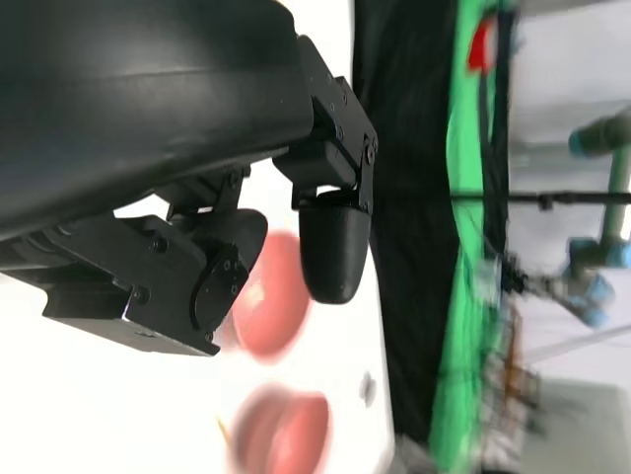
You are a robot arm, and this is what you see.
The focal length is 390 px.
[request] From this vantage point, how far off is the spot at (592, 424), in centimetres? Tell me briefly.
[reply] Roughly 138.0cm from the viewpoint.
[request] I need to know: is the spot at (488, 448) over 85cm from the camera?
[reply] Yes.
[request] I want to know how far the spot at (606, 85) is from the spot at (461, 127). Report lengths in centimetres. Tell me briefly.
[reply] Just about 146.4cm.
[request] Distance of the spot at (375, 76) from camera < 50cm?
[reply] No.
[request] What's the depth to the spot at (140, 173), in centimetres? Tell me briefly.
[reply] Approximately 6.2cm.
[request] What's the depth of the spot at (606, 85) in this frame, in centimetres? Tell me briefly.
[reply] Roughly 177.9cm.
